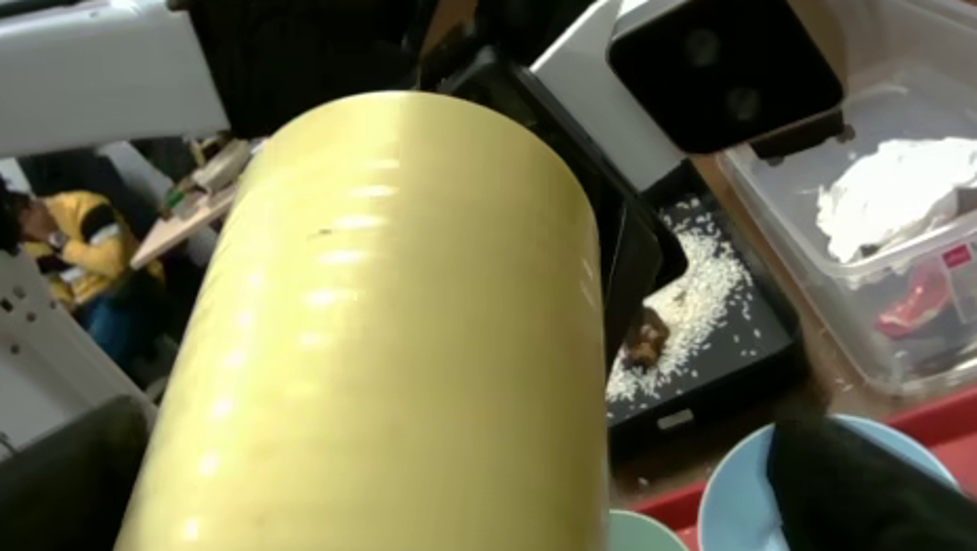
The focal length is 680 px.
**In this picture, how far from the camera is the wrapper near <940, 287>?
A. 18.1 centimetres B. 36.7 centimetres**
B.

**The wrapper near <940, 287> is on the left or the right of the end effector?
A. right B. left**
A.

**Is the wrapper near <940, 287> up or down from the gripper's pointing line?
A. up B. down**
B.

